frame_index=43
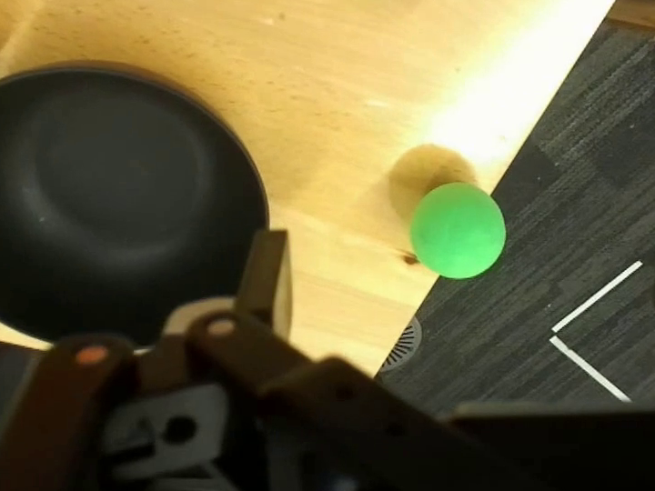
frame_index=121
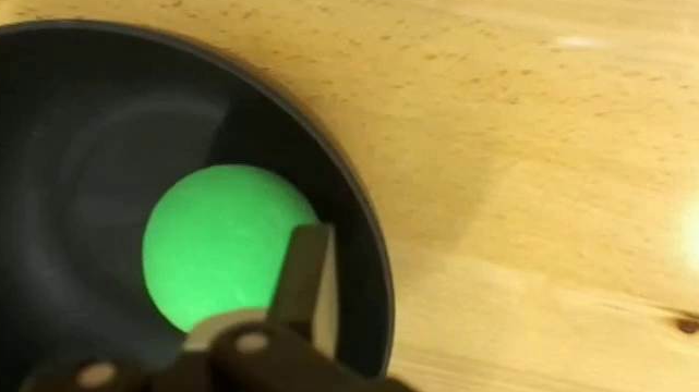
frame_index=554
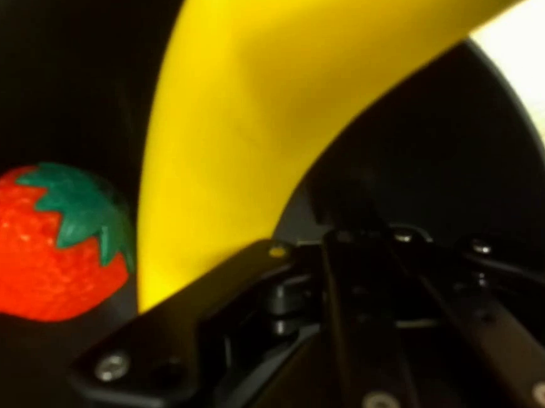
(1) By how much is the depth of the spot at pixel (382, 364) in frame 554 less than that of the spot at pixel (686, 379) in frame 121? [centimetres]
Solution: 23.3 centimeters
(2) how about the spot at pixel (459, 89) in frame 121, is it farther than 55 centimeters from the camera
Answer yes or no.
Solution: no
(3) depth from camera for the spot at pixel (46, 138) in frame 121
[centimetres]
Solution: 31.9 centimeters
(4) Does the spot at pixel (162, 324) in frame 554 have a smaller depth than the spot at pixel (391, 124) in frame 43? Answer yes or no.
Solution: yes
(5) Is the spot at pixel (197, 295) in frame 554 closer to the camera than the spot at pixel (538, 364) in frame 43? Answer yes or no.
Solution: yes
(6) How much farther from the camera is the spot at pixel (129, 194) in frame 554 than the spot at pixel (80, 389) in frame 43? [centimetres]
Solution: 7.4 centimeters
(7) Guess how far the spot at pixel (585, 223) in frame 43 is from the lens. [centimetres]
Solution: 139.1 centimeters
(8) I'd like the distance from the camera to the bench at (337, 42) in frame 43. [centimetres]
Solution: 38.0 centimeters
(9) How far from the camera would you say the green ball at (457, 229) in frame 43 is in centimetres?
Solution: 40.9 centimeters
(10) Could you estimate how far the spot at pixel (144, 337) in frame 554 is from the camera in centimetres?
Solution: 8.9 centimeters
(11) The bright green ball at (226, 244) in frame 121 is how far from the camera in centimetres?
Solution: 26.3 centimeters
